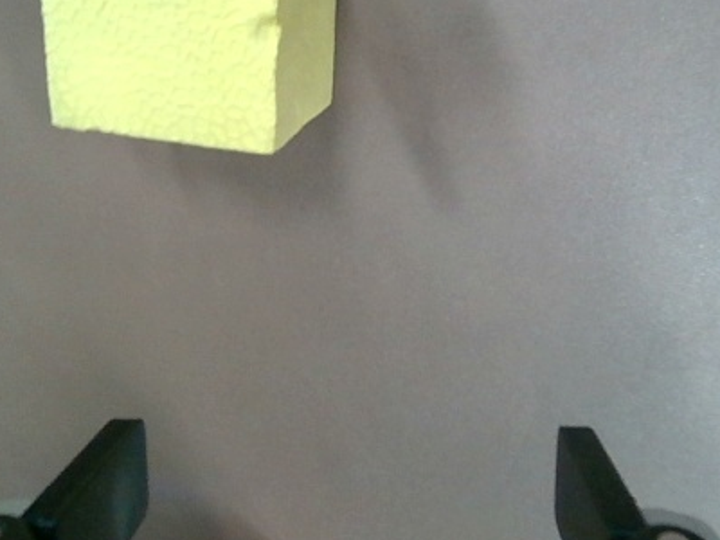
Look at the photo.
<question>Please state the horizontal and vertical adjustment that aligns the gripper's axis with the yellow block at pixel <184, 11>. I need it in inches. No need to be exact. Answer in JSON. Use signs: + is left and up.</question>
<answer>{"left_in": 2, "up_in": 4}</answer>
<question>How far does the yellow block at pixel <184, 11> lie from the point of view of this shot? I need it in inches. No need to be exact. Answer in JSON.</question>
<answer>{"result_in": 6}</answer>
